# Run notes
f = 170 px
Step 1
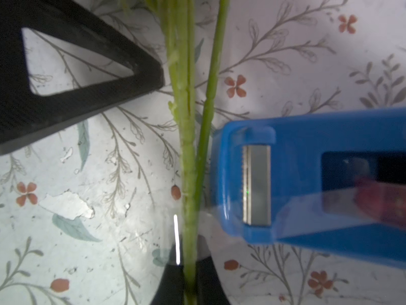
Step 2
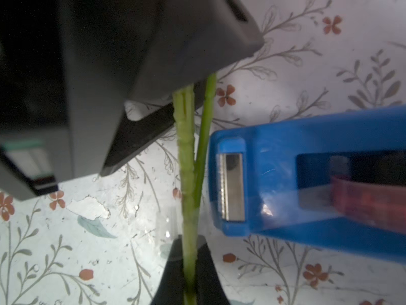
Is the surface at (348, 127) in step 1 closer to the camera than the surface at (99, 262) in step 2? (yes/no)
yes
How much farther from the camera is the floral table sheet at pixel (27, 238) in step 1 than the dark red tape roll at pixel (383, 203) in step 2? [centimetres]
3.6
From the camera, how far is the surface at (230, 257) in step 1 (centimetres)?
10.1
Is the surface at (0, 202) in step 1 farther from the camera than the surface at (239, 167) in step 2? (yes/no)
yes
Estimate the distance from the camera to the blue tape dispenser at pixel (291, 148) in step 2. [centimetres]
8.0
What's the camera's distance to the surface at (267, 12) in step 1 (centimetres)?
10.7
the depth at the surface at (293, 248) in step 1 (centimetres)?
10.3
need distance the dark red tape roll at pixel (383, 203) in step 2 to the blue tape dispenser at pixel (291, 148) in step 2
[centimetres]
3.2
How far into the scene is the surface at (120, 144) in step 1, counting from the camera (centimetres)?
10.0
